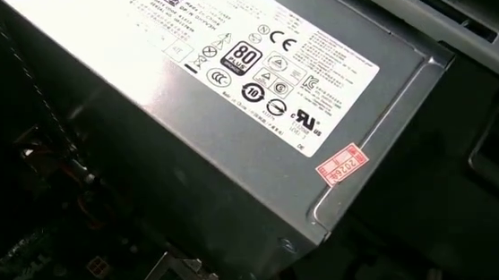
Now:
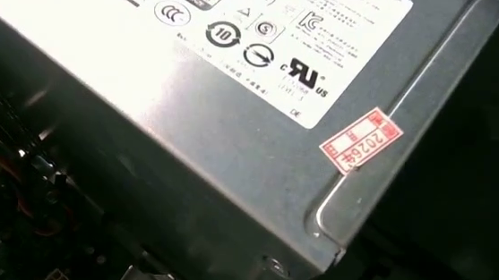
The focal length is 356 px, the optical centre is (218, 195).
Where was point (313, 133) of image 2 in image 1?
[311, 160]
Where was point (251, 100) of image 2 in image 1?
[271, 138]
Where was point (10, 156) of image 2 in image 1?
[55, 162]
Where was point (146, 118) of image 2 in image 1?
[206, 150]
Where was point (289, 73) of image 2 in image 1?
[296, 120]
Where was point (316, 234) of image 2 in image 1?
[313, 223]
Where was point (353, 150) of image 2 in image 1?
[336, 171]
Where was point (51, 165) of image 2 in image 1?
[85, 169]
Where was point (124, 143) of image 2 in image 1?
[184, 163]
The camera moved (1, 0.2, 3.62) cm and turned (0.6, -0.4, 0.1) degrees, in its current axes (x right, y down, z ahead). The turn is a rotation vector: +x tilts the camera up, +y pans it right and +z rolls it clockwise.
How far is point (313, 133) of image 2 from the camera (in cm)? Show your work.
Match in image 1: (311, 160)
Lens distortion: small
Without the rotation = (311, 160) rotated by (-0.6, 0.4, -0.1) degrees = (314, 164)
Disparity in y = 164 - 133 = 31 px
Pixels from centre = 164 - 195 = -31 px
Depth = (focal length * move down - pixels from centre * move ahead) / disparity = (356 * 0.2 - (-31) * 3.62) / 31 = (71.2 - (-112.22)) / 31 = 183.42 / 31 = 5.9 cm
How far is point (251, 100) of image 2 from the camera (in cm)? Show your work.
Match in image 1: (271, 138)
Lens distortion: small
Without the rotation = (271, 138) rotated by (-0.6, 0.4, -0.1) degrees = (273, 142)
Disparity in y = 142 - 100 = 42 px
Pixels from centre = 142 - 195 = -53 px
Depth = (focal length * move down - pixels from centre * move ahead) / disparity = (356 * 0.2 - (-53) * 3.62) / 42 = (71.2 - (-191.86)) / 42 = 263.06 / 42 = 6.3 cm
